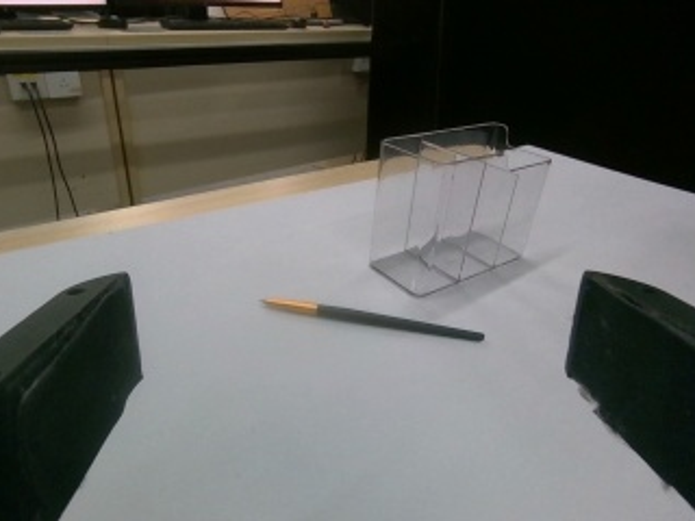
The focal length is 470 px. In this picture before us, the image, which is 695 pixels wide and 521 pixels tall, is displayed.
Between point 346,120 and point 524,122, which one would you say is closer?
point 524,122

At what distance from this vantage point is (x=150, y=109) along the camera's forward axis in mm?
1431

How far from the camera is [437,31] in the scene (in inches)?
56.77

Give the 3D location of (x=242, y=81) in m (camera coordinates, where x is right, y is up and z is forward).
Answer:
(-0.363, 0.617, 1.594)

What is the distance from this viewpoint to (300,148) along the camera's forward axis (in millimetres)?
1879

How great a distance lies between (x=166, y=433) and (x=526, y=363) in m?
0.210

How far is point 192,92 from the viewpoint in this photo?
1.495 m

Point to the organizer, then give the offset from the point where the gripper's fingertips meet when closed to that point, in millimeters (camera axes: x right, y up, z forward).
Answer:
(459, 205), offset (75, 45, 209)

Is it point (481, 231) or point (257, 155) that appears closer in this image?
point (481, 231)

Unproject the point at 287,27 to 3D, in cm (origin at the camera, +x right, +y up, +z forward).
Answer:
(-22.1, 85.9, 171.5)

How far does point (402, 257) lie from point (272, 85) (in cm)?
150.3

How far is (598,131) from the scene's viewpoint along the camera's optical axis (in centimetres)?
126.6

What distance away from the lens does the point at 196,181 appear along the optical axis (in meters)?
1.636

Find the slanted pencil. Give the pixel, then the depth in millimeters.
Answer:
(372, 318), 314 millimeters

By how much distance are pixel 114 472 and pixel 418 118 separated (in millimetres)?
1505

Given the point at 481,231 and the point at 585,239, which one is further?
the point at 585,239

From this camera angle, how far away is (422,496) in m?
0.210

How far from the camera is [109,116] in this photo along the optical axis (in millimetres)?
1341

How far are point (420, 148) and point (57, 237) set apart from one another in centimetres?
33.8
